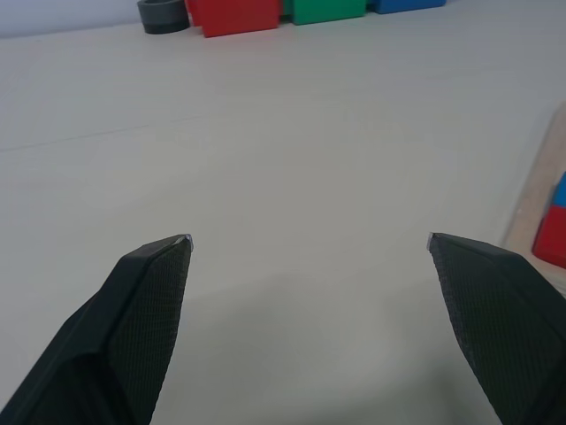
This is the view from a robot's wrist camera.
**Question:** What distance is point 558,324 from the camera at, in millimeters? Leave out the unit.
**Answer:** 59

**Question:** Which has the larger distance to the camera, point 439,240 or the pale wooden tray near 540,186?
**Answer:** pale wooden tray near 540,186

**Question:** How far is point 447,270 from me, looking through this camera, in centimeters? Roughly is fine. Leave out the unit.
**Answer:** 9

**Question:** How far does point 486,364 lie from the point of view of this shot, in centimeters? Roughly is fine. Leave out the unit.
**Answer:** 7

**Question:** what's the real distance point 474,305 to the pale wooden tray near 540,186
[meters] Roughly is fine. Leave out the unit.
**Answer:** 0.14

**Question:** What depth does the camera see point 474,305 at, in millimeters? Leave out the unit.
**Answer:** 79

